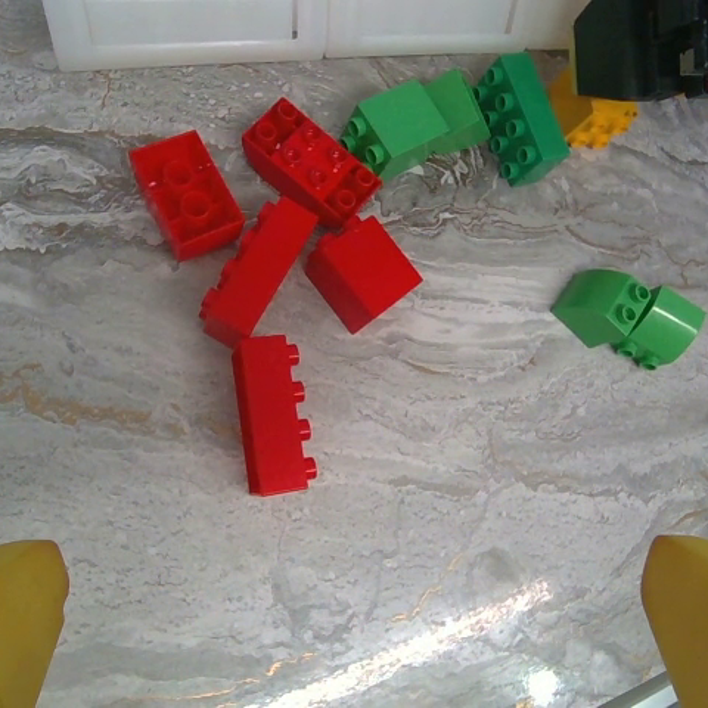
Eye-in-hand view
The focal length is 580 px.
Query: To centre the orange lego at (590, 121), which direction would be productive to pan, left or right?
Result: right
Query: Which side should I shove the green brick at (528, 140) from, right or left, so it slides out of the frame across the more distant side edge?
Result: right
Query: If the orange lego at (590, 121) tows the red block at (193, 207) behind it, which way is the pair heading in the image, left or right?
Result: right
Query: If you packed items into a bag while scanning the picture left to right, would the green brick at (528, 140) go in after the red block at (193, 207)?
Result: yes
